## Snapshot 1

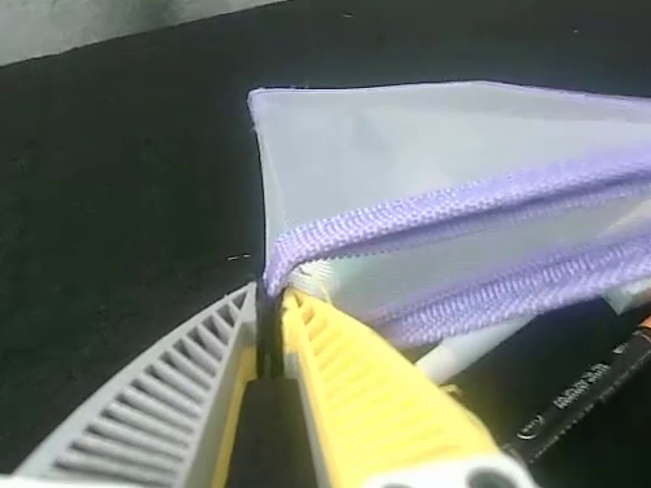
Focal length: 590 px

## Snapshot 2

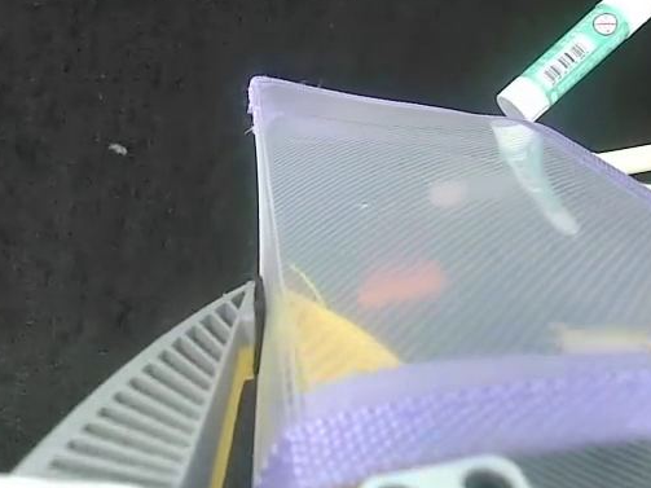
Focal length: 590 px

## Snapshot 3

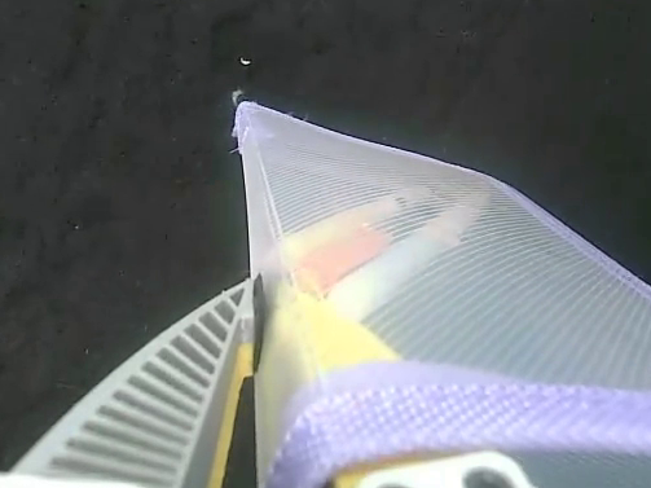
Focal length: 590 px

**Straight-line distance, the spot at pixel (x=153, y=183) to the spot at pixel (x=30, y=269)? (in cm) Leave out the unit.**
6.6

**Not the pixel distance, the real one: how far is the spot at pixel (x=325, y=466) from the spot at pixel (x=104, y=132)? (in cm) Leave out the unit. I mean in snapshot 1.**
30.2

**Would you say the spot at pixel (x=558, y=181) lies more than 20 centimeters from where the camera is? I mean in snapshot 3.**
Yes

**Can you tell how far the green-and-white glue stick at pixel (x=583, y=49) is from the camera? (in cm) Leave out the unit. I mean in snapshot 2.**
26.2

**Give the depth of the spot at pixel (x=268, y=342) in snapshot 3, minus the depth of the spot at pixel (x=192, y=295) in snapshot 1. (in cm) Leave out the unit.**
-15.0

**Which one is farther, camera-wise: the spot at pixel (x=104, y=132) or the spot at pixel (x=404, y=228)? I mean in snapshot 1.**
spot at pixel (x=104, y=132)

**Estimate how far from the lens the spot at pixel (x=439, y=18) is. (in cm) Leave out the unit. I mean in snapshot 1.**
35.4

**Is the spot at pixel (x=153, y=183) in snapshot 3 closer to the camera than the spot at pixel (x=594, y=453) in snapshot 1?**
No

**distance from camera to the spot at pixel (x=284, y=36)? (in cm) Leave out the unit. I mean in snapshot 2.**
25.4

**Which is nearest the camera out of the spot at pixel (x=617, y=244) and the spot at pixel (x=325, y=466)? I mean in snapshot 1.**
spot at pixel (x=325, y=466)

